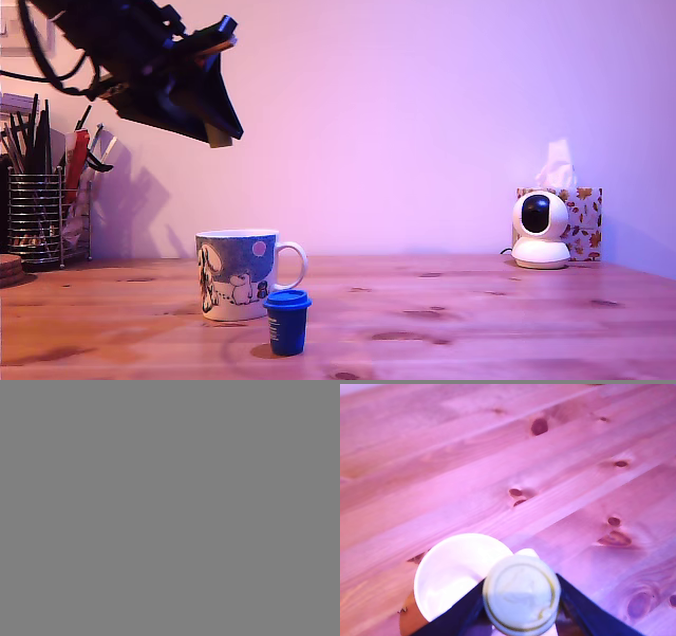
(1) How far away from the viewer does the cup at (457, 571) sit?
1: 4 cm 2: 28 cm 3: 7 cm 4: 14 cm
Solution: 2
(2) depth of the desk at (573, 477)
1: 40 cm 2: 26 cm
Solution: 1
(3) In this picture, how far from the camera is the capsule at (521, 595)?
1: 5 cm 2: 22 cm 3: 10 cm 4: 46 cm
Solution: 3
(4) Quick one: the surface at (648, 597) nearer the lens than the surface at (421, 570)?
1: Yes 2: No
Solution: 2
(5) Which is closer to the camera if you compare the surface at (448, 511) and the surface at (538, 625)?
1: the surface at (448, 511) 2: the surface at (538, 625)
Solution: 2
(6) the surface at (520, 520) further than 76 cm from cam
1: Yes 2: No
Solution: 2
